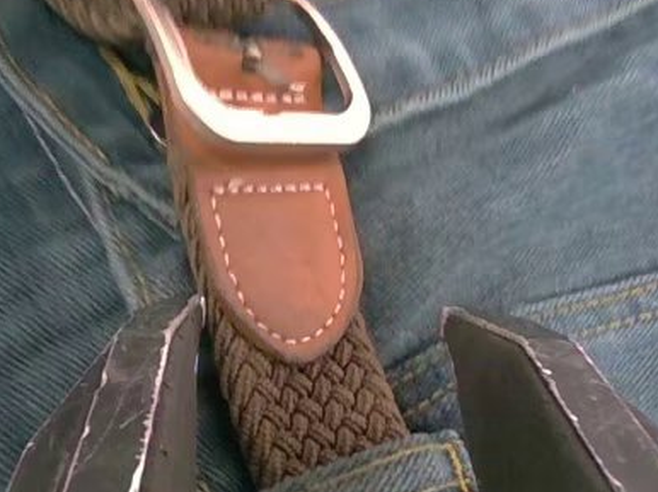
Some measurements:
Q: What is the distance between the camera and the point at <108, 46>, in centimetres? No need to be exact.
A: 13 centimetres.
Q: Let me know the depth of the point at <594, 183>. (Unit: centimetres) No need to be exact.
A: 15 centimetres.
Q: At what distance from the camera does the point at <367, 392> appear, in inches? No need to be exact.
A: 4 inches.
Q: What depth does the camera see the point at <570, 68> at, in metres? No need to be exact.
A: 0.16 metres.
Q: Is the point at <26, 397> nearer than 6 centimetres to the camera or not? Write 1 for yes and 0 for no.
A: 0
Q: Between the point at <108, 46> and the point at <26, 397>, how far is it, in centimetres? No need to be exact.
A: 7 centimetres.
